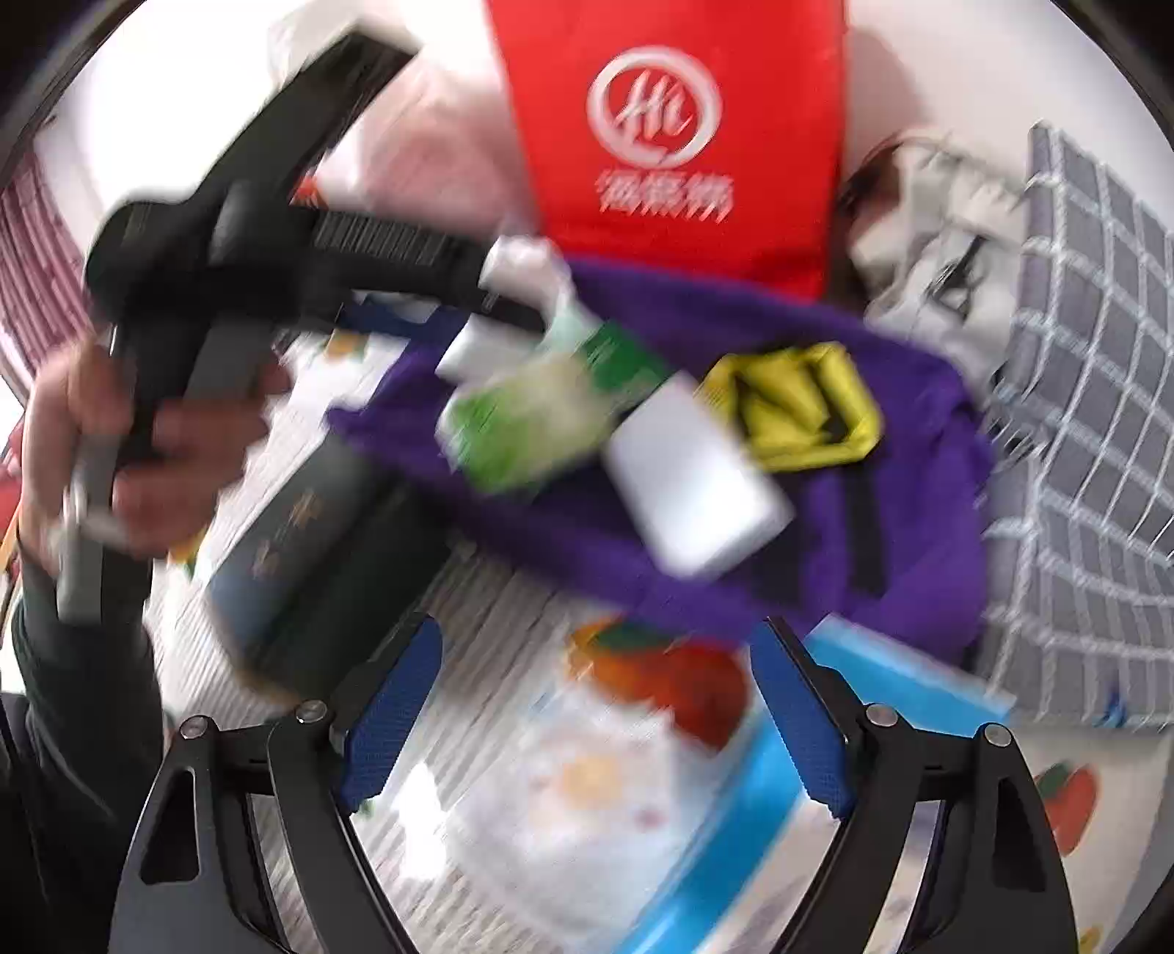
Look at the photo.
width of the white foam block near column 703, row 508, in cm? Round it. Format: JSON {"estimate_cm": 5}
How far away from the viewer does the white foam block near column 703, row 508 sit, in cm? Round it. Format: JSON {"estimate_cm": 17}
